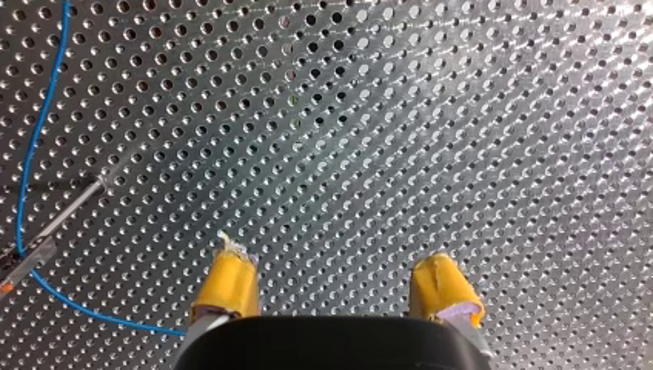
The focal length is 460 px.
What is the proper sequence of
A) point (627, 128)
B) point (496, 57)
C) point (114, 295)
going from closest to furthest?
point (496, 57)
point (627, 128)
point (114, 295)

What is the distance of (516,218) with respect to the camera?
17.05 inches

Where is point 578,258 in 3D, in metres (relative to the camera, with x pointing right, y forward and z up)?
(0.244, 0.454, -0.059)

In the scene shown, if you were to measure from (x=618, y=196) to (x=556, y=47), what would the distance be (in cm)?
15.6

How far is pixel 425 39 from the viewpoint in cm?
36.4

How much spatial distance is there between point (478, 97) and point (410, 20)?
86 millimetres

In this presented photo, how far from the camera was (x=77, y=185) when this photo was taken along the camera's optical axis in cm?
41.5

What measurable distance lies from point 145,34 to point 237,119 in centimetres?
9.4

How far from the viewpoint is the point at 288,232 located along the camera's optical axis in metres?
0.437

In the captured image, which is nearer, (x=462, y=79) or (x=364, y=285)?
(x=462, y=79)

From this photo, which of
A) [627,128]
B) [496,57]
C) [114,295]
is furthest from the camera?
[114,295]

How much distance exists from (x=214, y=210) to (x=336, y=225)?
0.113 m

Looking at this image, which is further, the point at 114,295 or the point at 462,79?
the point at 114,295

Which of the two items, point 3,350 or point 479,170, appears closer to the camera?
point 479,170

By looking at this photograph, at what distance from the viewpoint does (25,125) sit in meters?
0.390

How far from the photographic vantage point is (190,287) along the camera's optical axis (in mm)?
464

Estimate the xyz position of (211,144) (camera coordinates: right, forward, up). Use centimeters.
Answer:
(-10.0, 39.8, 4.6)

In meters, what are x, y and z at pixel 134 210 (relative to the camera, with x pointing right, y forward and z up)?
(-0.177, 0.425, -0.011)

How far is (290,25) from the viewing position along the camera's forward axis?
0.358 metres

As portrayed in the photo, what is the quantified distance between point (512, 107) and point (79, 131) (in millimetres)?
364

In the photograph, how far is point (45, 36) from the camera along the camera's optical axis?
35.9 cm

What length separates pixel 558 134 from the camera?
1.308 feet

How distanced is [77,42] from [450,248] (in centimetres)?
36.6
